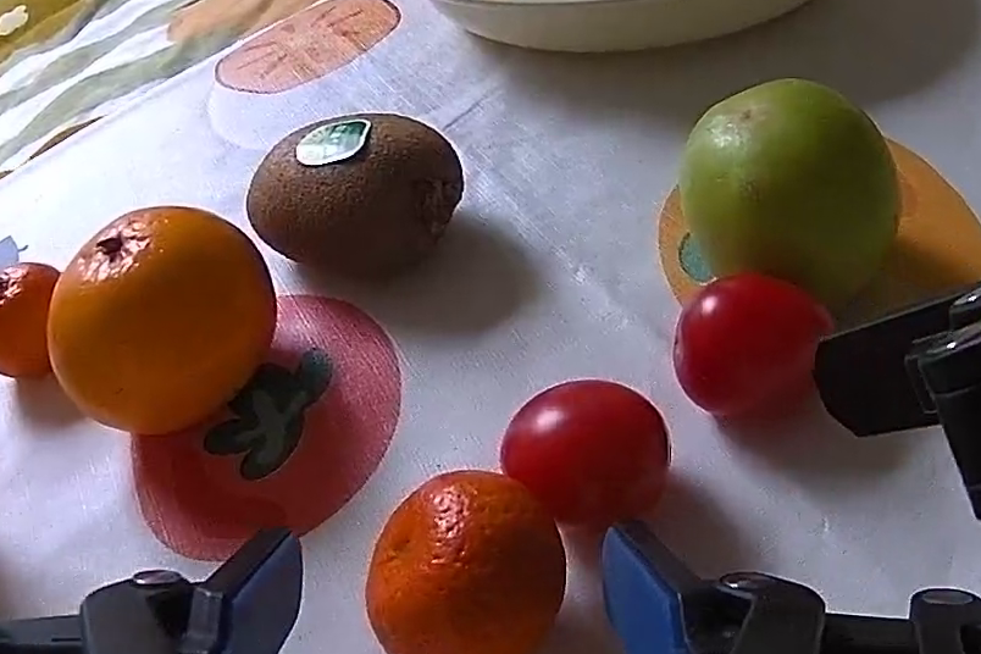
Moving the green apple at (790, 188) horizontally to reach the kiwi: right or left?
left
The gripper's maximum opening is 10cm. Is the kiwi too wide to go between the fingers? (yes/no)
no
